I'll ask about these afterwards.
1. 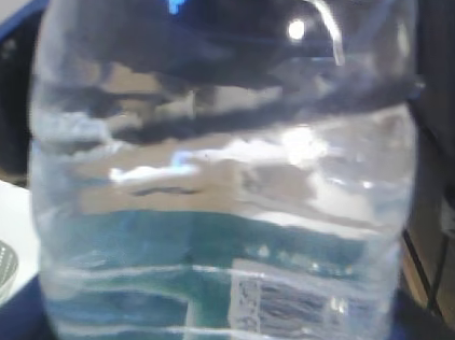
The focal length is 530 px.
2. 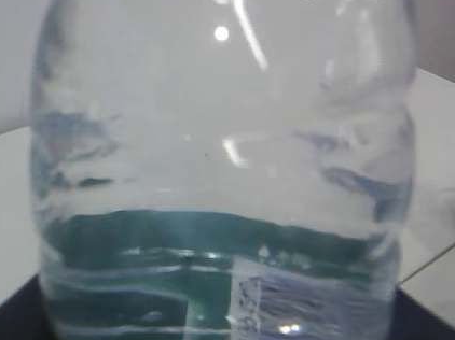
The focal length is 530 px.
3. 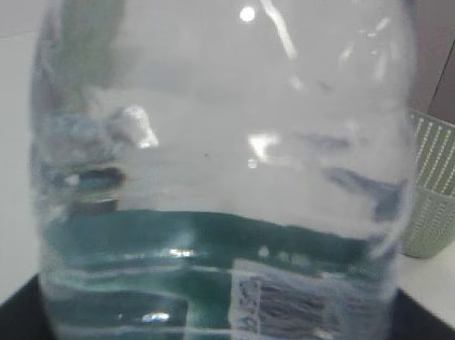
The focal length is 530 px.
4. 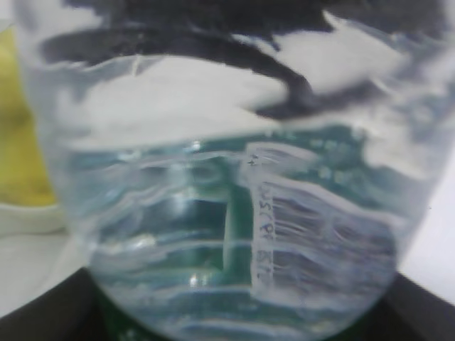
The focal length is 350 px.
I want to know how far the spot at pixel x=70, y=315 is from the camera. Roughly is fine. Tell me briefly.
Its depth is about 0.07 m.
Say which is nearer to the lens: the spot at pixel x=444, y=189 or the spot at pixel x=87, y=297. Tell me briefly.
The nearer one is the spot at pixel x=87, y=297.
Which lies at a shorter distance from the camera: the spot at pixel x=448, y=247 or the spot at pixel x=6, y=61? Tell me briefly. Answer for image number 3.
I'd say the spot at pixel x=448, y=247.
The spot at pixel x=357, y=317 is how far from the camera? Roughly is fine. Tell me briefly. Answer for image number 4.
0.08 m.
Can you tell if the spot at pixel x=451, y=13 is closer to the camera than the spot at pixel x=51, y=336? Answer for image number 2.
no
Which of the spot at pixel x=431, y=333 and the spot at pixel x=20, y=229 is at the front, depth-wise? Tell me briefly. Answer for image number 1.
The spot at pixel x=431, y=333 is nearer.
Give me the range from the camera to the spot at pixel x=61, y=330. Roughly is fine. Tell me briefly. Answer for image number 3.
About 0.09 m.
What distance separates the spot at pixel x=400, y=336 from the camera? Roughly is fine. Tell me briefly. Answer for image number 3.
Looks like 0.08 m.
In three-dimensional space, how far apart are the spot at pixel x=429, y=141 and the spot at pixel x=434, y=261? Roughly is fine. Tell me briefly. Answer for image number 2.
My estimate is 0.26 m.
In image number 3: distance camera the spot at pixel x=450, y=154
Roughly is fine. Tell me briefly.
0.64 m from the camera.
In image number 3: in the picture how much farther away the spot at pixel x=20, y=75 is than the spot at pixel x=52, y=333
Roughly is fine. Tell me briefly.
0.73 m more distance.
